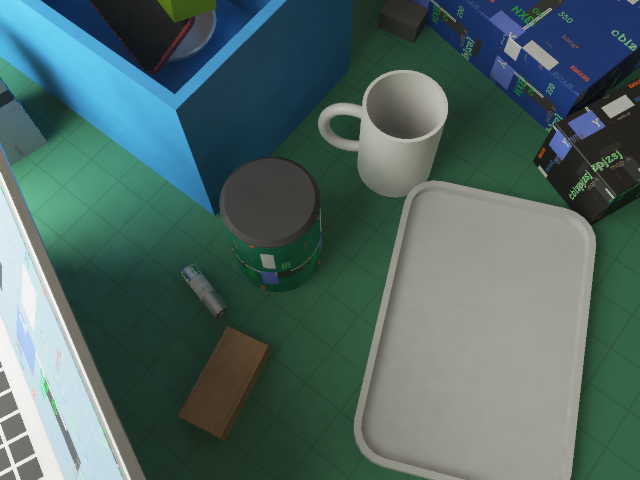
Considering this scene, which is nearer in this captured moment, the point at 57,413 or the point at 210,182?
the point at 57,413

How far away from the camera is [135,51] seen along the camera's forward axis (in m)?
0.63

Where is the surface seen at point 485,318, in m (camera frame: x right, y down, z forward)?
(0.138, 0.066, 0.559)

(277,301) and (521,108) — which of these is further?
(521,108)

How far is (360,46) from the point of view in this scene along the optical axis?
670 millimetres

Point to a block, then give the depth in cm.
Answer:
(403, 19), 65.4 cm

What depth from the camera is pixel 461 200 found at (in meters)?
0.60

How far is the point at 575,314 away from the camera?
55.9cm

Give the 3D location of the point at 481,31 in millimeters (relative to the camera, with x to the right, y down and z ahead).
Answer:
(149, -192, 616)

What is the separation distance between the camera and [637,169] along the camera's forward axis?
0.54 m

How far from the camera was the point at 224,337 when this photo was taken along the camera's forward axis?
0.53m

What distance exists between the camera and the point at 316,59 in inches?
22.83

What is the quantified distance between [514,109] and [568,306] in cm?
19.8

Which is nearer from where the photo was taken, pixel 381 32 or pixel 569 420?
pixel 569 420

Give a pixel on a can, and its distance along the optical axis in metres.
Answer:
(273, 222), 0.477 metres

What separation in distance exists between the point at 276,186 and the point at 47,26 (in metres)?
0.20

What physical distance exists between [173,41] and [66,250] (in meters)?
0.21

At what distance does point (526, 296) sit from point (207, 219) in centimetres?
28.6

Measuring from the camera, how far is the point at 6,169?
0.41 meters
